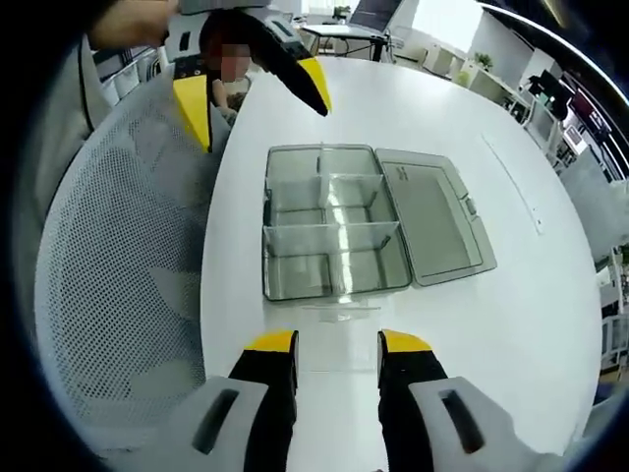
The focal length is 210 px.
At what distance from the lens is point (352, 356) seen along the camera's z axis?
167 millimetres

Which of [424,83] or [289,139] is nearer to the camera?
[289,139]

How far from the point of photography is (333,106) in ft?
1.114

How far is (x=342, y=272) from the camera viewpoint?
0.202m

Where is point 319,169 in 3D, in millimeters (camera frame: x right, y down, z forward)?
(-12, -85, 243)

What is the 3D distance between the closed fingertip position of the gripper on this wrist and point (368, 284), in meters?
0.076

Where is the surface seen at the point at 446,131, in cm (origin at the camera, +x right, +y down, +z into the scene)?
(25.5, -23.6, 35.5)

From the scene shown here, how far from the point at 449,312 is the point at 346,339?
0.388ft

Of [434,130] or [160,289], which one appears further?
[434,130]

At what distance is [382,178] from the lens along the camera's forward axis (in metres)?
0.198

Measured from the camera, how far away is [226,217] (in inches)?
8.54

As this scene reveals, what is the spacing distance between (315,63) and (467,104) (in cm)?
71.3

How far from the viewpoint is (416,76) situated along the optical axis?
0.537 m

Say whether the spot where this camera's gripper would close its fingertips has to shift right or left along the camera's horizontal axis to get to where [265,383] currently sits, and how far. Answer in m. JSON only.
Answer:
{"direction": "left", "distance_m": 0.034}

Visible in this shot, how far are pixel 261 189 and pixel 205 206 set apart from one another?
0.299 ft

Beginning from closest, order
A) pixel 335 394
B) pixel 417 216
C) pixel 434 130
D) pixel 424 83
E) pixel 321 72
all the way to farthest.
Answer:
pixel 321 72 → pixel 335 394 → pixel 417 216 → pixel 434 130 → pixel 424 83

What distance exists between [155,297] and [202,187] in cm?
16.9

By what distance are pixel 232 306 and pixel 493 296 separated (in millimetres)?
309

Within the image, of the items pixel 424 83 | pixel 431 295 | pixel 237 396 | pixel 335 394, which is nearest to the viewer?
pixel 237 396

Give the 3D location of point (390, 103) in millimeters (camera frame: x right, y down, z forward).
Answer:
(135, -300, 373)

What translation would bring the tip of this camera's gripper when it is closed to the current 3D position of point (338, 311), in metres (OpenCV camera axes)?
(-0.003, 0.011, 0.057)

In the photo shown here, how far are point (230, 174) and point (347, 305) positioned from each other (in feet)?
0.717

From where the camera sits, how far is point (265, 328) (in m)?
0.171

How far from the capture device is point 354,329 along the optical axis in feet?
0.586

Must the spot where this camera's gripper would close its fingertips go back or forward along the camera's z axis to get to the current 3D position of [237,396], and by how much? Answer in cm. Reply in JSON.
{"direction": "back", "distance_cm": 7.9}

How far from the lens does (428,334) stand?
0.179 meters

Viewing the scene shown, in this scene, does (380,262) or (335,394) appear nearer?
(335,394)
